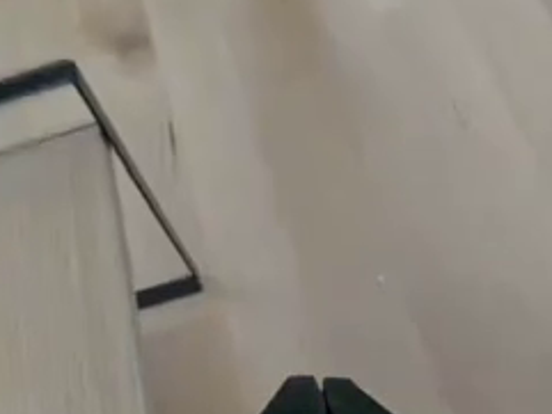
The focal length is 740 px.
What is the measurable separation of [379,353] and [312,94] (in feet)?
0.564

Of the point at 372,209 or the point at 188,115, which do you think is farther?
the point at 188,115

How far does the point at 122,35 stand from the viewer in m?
0.521

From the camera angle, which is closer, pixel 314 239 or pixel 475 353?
pixel 475 353

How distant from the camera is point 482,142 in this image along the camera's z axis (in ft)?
1.403

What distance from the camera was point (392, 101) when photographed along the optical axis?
45.3cm

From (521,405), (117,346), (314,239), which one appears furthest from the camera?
(314,239)

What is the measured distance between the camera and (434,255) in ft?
1.304

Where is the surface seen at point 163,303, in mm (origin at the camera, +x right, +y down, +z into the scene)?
(-63, 54, 410)

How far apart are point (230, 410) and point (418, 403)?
0.309ft

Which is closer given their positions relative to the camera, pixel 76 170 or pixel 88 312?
pixel 88 312

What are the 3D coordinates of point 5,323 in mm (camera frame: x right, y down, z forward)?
(-93, 40, 251)

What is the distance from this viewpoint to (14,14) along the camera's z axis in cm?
55.2

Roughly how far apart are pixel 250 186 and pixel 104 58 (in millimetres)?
153

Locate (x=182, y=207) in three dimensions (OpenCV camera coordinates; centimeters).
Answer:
(-5.6, 0.1, 44.1)

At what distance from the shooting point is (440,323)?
0.377m

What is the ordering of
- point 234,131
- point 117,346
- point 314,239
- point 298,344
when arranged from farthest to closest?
1. point 234,131
2. point 314,239
3. point 298,344
4. point 117,346

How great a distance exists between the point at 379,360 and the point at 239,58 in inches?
8.79

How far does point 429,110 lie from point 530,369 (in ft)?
0.537

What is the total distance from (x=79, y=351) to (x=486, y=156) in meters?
0.268

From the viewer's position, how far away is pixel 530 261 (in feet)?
1.267

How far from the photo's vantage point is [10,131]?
1.623 ft

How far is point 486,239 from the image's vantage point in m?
0.397
